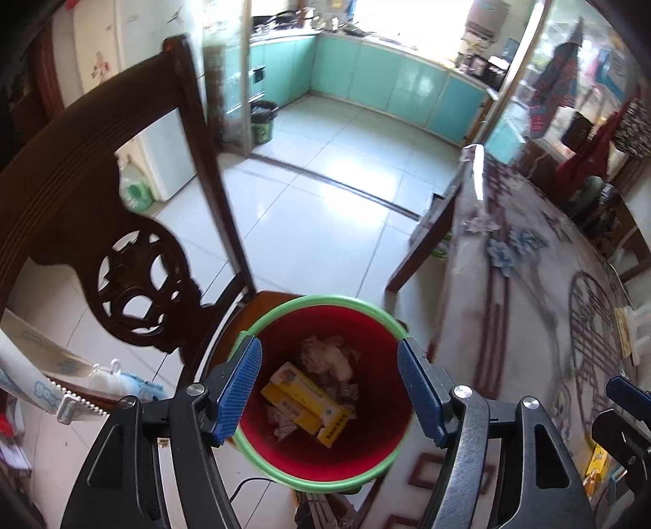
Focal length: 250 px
Query: The white tiled floor at (x=317, y=212) is how far from the camera?
Result: Around 131.3 centimetres.
Query: I'd like to know which is nearer the camera: the surface at (x=166, y=302) or the surface at (x=272, y=226).
Result: It's the surface at (x=166, y=302).
Query: i need the depth for the surface at (x=285, y=225)
Result: Somewhere near 124.0 centimetres.
